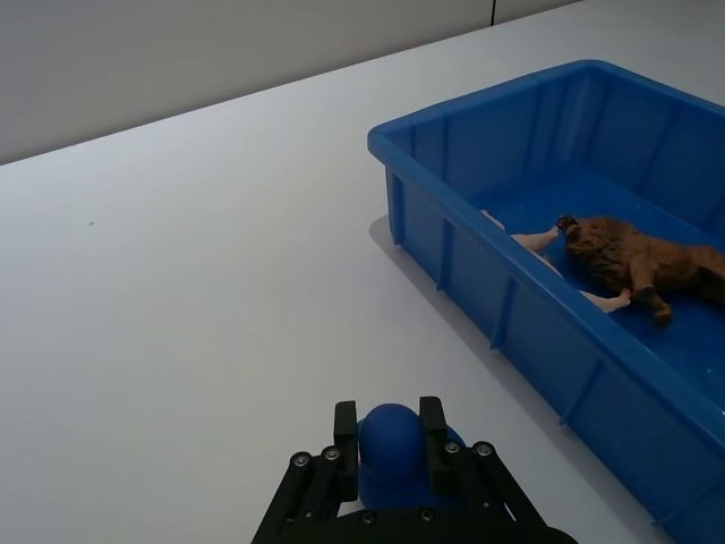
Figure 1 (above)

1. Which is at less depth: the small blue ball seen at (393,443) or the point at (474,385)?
The small blue ball seen at (393,443).
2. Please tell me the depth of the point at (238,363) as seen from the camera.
22.3 centimetres.
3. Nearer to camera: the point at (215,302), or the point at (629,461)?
The point at (629,461).
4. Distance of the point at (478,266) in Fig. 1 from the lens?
19.9 centimetres.
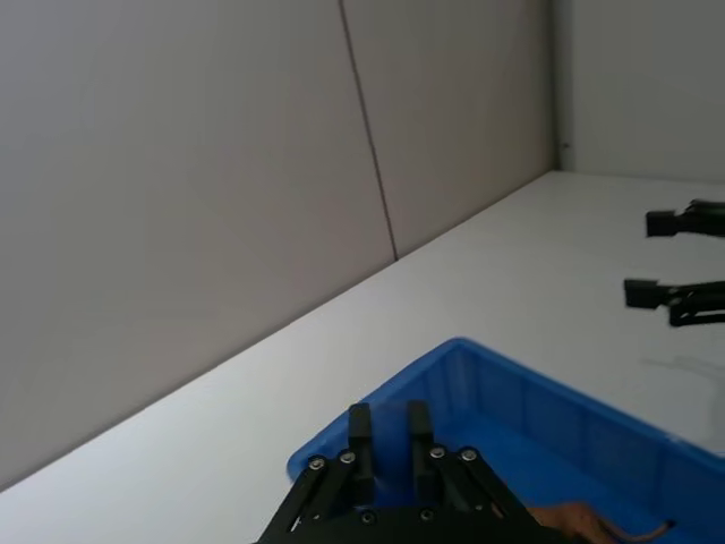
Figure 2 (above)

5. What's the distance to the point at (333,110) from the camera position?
56.4 centimetres.
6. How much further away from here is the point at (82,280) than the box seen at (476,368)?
6.6 centimetres.
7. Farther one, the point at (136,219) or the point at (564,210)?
The point at (564,210).
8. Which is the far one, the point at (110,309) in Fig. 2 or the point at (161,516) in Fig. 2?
The point at (110,309) in Fig. 2.
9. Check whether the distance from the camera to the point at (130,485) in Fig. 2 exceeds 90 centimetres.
No.
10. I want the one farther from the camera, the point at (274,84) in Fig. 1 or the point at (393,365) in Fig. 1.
The point at (274,84) in Fig. 1.
